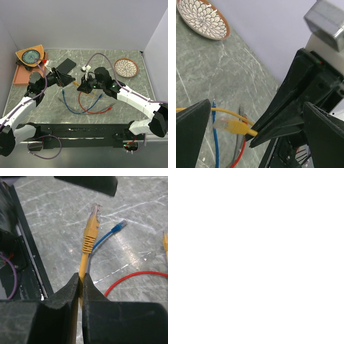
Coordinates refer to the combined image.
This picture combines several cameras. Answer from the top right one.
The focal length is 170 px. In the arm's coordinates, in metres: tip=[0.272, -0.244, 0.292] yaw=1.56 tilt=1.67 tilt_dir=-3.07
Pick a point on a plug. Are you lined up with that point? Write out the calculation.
Plug: pixel (234, 127)
Spot straight below the gripper: (234, 120)
Error right in the image ≈ 0.003 m
Error up in the image ≈ -0.003 m
Image right, in the arm's axes = (cos(yaw), sin(yaw)) = (cos(1.56), sin(1.56)) = (0.011, 1.000)
Image up, in the arm's axes = (-sin(yaw), cos(yaw)) = (-1.000, 0.011)
Move = error right * image right + error up * image up = 0.003 * (0.011, 1.000) + (-0.003) * (-1.000, 0.011) = (0.003, 0.003) m
Target = tip + move = (0.272, -0.244) + (0.003, 0.003) = (0.275, -0.241) m
Length of the move = sqrt(0.003^2 + 0.003^2) = 0.004 m
Lined up (within 0.02 m)? 0.004 < 0.02, so yes
